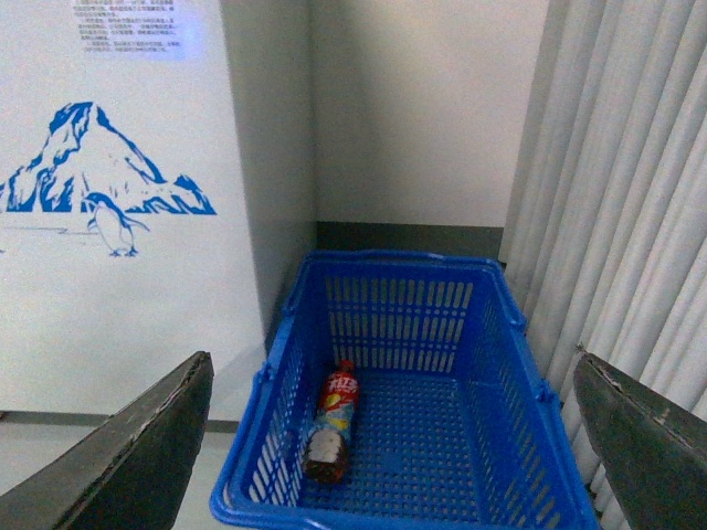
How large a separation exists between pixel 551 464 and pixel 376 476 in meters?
0.33

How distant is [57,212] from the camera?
47.1 centimetres

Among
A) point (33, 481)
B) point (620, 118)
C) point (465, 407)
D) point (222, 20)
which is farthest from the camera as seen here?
point (465, 407)

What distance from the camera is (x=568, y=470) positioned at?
394 millimetres

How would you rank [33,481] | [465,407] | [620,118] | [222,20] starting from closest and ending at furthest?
[33,481]
[222,20]
[620,118]
[465,407]

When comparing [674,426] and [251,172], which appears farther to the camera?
[251,172]

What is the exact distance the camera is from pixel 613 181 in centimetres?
55.1

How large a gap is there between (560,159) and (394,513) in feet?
2.01

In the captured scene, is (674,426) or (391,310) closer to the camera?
(674,426)

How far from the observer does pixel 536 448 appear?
45.3 centimetres

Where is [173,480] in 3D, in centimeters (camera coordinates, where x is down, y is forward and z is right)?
(3.9, 8.1, -3.3)

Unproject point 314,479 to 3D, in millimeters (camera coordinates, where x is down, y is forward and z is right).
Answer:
(311, 650, -59)

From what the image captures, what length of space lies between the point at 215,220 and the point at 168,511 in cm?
42.3

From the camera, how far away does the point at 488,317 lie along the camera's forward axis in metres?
0.69

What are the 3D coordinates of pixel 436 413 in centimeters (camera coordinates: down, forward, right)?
(25.1, 76.8, 14.5)

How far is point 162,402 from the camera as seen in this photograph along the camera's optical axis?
3.10 inches

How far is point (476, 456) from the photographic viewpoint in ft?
2.29

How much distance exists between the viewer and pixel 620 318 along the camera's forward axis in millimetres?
540

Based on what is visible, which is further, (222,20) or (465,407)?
(465,407)

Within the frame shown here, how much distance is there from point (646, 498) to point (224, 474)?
395 millimetres

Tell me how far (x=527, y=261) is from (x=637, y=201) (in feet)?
1.90

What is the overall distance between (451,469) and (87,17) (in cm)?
72.5

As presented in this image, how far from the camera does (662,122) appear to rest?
458mm
